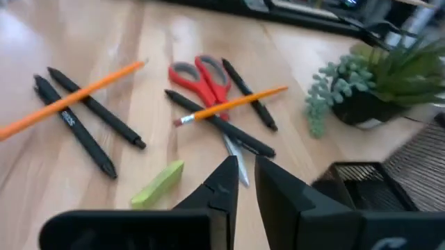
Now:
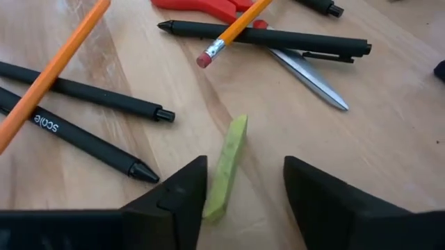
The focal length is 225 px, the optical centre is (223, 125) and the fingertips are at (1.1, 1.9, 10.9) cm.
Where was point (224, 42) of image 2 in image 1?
[195, 118]
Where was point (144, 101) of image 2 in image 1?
[132, 130]
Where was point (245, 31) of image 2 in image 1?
[212, 116]
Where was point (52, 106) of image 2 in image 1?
[76, 110]
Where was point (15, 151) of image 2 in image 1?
[37, 128]
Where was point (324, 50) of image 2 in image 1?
[251, 146]
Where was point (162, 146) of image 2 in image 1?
[128, 160]
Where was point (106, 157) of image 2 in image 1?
[93, 152]
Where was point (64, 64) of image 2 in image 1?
[96, 89]
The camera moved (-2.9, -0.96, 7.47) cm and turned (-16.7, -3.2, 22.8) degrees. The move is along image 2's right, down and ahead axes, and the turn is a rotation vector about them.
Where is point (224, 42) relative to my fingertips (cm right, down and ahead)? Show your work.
Same point in image 1: (195, 118)
Lens distortion: small
Corrected for the turn = (195, 118) rotated by (16.7, 3.2, -22.8) degrees = (193, 62)
Parallax in x = 193 − 224 = -31 px
Pixels from centre = 193 − 223 = -30 px
Depth = (focal length × move right − pixels from centre × move ahead) ÷ parallax = (225 × (-2.9) − (-30) × 7.47) ÷ (-31) = (-652.5 − (-224.1)) ÷ (-31) = -428.4 ÷ (-31) = 13.8 cm
Right of the camera = (x − centre x) × depth ÷ focal length = (224 − 223) × 13.8 ÷ 225 = 0.1 cm
Down from the camera = (y − centre y) × depth ÷ focal length = (42 − 125) × 13.8 ÷ 225 = -5.1 cm
From the fingertips = (right, down, depth) − fingertips = (0.1, -5.1, 13.8) − (1.1, 1.9, 10.9) = (-1.0, -7.0, 2.9) cm
Between the fingers? no
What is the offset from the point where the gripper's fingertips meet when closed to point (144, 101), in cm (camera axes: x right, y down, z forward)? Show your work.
Same point in image 1: (132, 130)
Lens distortion: small
Corrected for the turn = (132, 130) rotated by (16.7, 3.2, -22.8) degrees = (141, 98)
Parallax in x = 141 − 144 = -3 px, too small to triangulate
Depth by eye ≈ 12.7 cm
Right of the camera = (x − centre x) × depth ÷ focal length = (144 − 223) × 12.7 ÷ 225 = -4.5 cm
Down from the camera = (y − centre y) × depth ÷ focal length = (101 − 125) × 12.7 ÷ 225 = -1.4 cm
From the fingertips = (right, down, depth) − fingertips = (-4.5, -1.4, 12.7) − (1.1, 1.9, 10.9) = (-5.6, -3.3, 1.8) cm
Between the fingers? no
